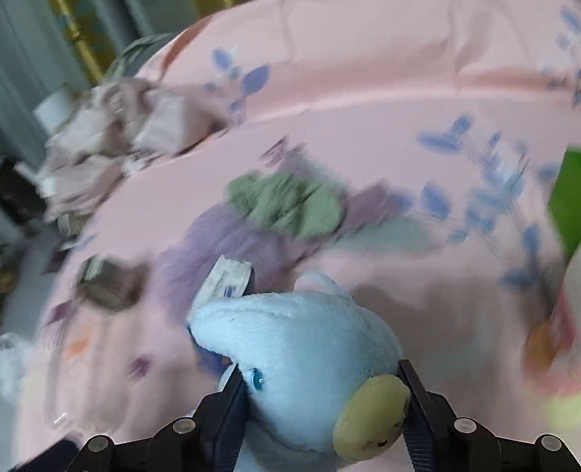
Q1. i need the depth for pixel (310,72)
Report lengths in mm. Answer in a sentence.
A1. From the lens, pixel (310,72) is about 451 mm away.

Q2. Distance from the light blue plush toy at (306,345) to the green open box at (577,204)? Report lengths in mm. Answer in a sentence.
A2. The Euclidean distance from the green open box at (577,204) to the light blue plush toy at (306,345) measures 224 mm.

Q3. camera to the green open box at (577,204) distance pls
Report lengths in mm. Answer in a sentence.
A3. The z-distance from the camera to the green open box at (577,204) is 154 mm.

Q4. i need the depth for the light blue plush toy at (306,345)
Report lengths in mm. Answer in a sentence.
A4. The range from the camera to the light blue plush toy at (306,345) is 89 mm.

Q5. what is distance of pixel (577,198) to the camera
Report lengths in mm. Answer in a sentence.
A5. Pixel (577,198) appears at a camera distance of 153 mm.

